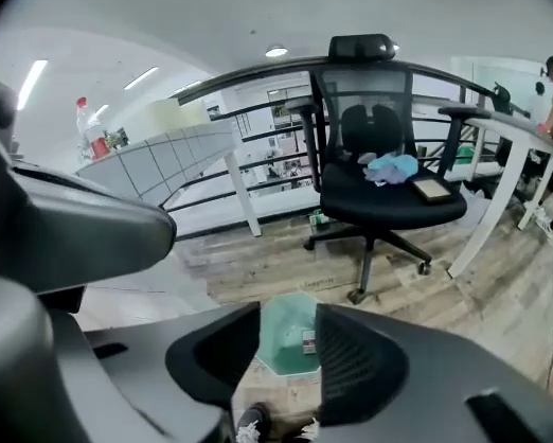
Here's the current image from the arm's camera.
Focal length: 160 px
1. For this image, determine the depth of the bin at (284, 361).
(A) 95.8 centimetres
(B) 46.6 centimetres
B
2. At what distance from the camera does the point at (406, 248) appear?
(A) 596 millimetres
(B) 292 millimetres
A
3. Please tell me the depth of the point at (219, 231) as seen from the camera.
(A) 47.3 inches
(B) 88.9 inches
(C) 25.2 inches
A
